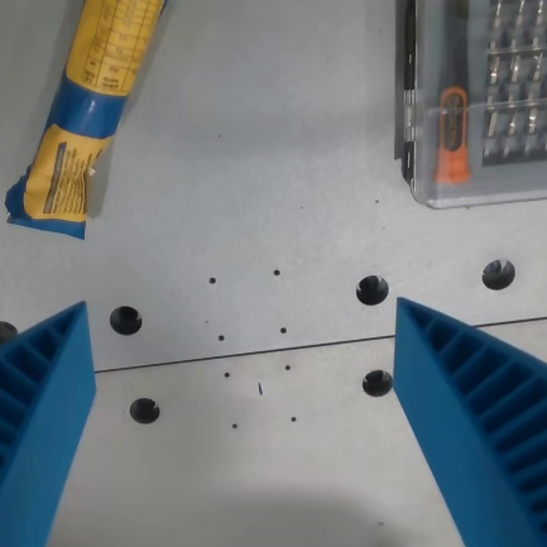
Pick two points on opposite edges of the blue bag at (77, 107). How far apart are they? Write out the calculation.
Actual size ~ 3.2 cm
Opposite edges: (53, 99), (119, 123)
Size in the image = sqrt((119 - 53)**2 + (123 - 99)**2) = 70 px
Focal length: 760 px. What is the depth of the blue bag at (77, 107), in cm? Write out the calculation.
Distance from the camera = focal length * actual size / size in the image = 760 * 3.2 / 70 = 34.7 cm
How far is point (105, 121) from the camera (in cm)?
36.0
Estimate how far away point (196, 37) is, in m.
0.373
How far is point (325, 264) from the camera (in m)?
0.428
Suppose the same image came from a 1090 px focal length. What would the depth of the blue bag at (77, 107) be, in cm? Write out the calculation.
Distance from the camera = focal length * actual size / size in the image = 1090 * 3.2 / 70 = 49.8 cm
